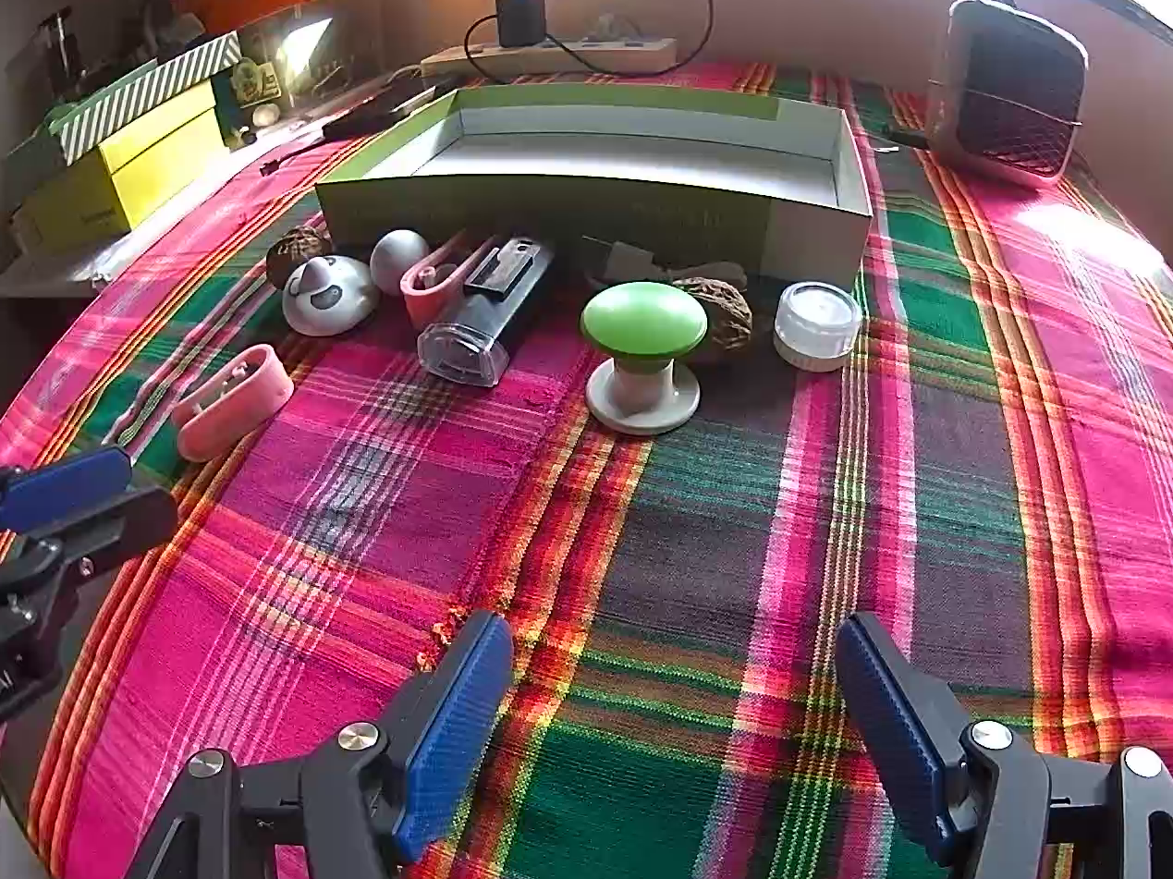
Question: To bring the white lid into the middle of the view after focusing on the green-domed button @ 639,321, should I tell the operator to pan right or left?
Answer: Right

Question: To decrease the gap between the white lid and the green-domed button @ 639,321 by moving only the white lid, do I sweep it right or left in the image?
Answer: Left

